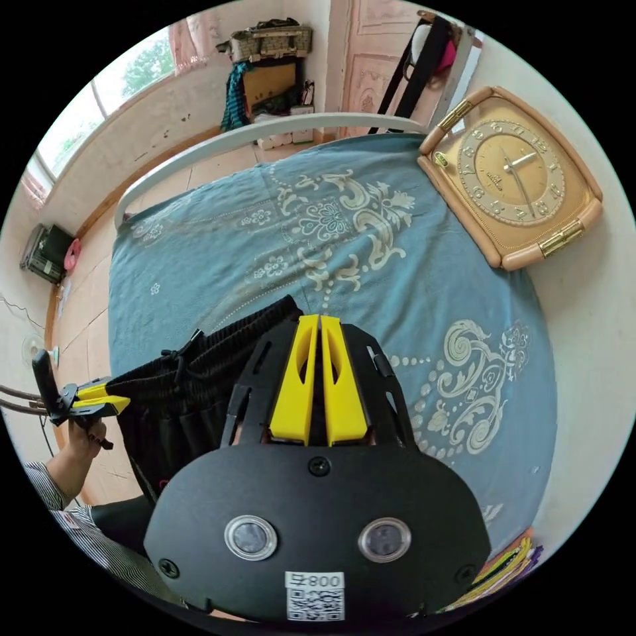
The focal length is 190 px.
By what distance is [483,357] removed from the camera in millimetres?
232

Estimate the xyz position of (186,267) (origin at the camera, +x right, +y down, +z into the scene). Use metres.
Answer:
(-0.222, -0.095, 0.252)

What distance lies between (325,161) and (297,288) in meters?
0.30

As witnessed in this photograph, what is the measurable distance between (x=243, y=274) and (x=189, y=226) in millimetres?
173

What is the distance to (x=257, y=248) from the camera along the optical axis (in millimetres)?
260

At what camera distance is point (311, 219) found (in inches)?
10.70

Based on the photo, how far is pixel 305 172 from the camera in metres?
0.29

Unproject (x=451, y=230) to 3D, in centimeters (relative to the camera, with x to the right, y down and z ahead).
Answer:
(25.0, -18.2, 27.9)

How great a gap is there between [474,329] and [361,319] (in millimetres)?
194

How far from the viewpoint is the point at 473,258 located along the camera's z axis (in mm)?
268

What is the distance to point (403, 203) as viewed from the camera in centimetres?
28.5

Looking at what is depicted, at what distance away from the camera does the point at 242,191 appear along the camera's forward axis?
284 mm

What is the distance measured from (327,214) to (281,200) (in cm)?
8.7

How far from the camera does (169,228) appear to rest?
26.6cm

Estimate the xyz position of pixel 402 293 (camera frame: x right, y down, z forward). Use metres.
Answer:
(0.116, -0.045, 0.250)

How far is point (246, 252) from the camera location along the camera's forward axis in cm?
25.9

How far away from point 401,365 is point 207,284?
11.88 inches

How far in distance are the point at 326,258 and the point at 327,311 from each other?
3.12 inches
